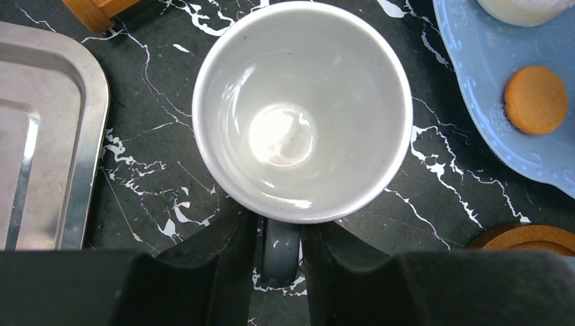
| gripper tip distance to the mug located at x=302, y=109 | 0.05 metres. |
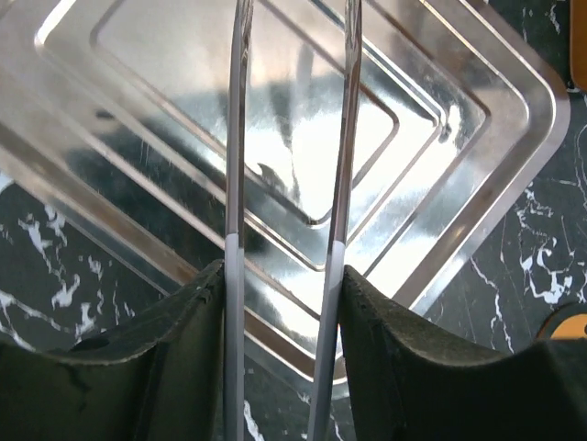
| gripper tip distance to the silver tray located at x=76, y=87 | 0.18 metres. |
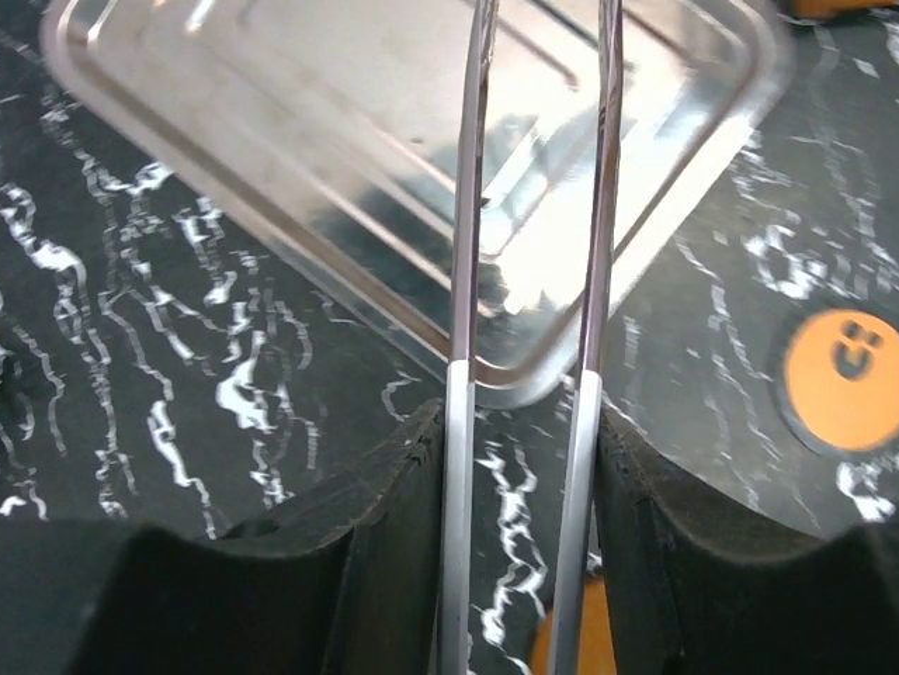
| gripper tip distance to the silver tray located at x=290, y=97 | 0.28 metres. |
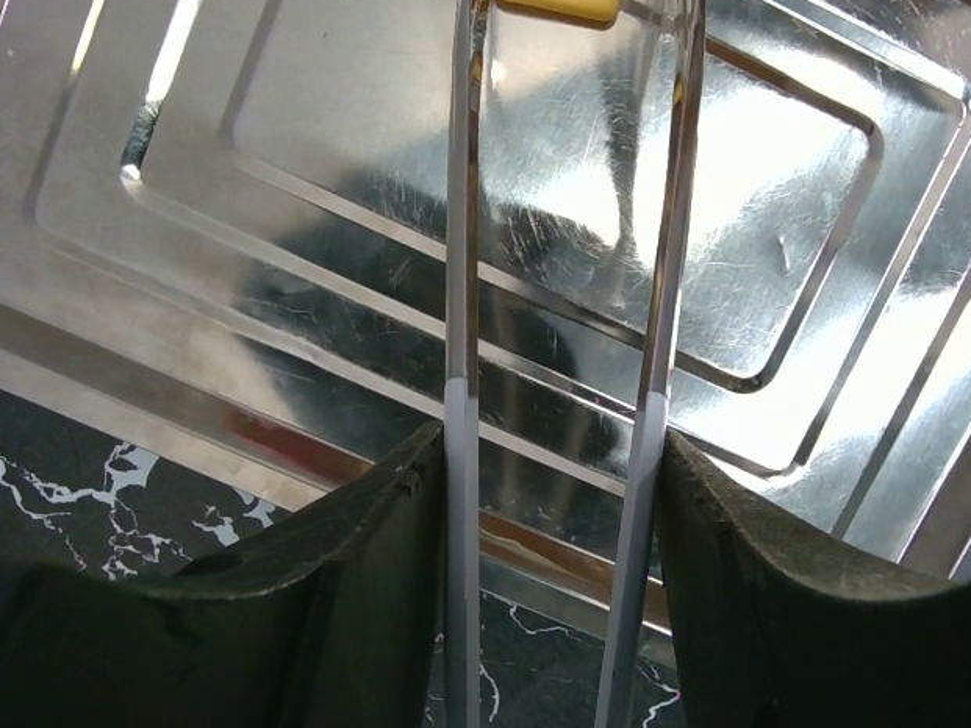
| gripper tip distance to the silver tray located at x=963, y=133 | 0.16 metres. |
